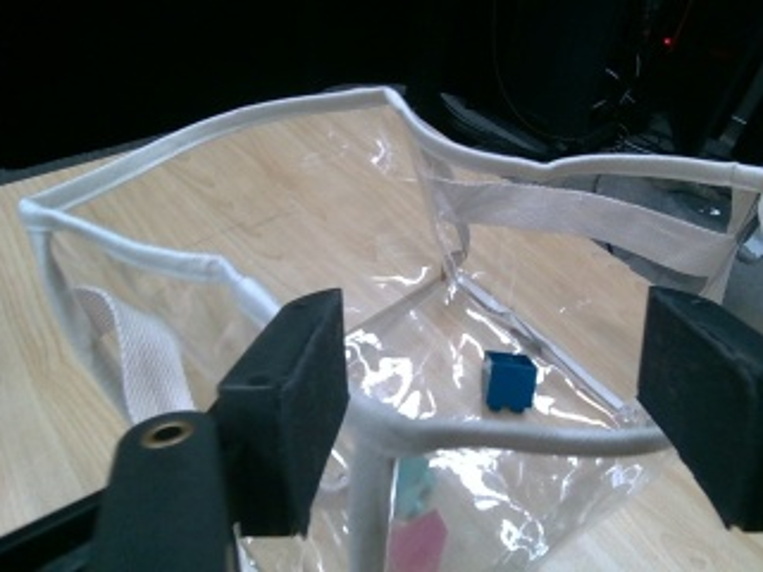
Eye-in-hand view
**Question:** what depth is the bag @ (325, 196) at
Write numbers in words.
**Answer:** forty-eight centimetres

**Question:** How much is the width of the small blue brick @ (509, 368)? Write numbers in words.
**Answer:** three centimetres

**Question:** camera to the small blue brick @ (509, 368) distance pls
Write numbers in words.
**Answer:** thirty-four centimetres

